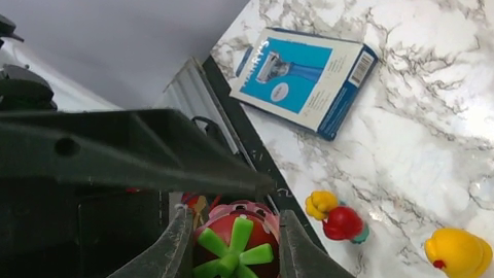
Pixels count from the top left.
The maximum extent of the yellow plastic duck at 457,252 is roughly 5.0 centimetres.
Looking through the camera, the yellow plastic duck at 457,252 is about 30.0 centimetres away.
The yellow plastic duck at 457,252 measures 3.5 centimetres across.
